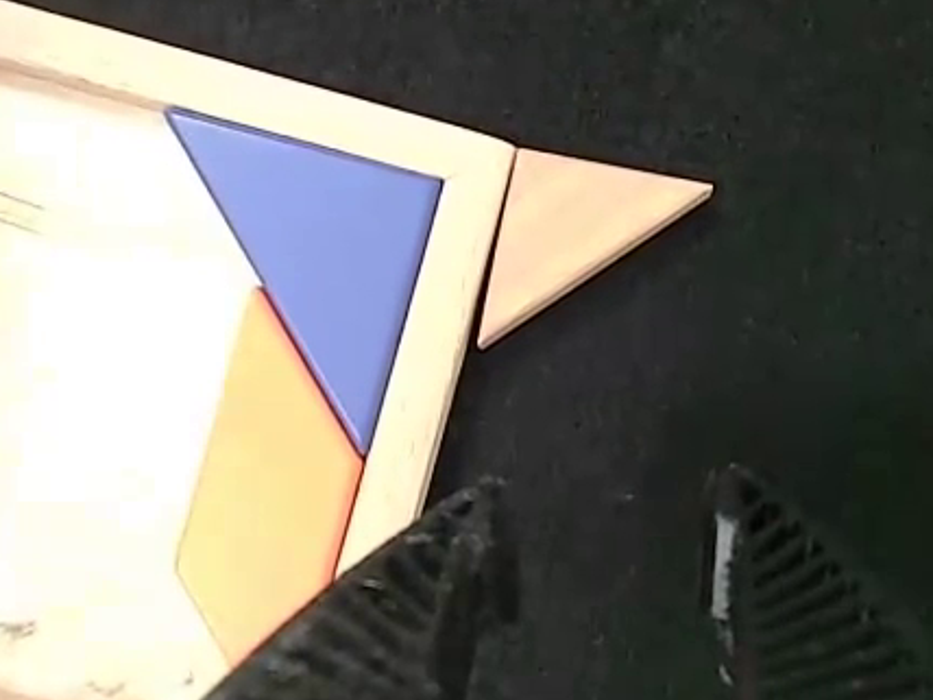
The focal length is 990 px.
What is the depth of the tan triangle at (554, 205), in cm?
17.3
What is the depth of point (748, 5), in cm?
18.2
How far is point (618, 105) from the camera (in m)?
0.180
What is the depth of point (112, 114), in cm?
17.3
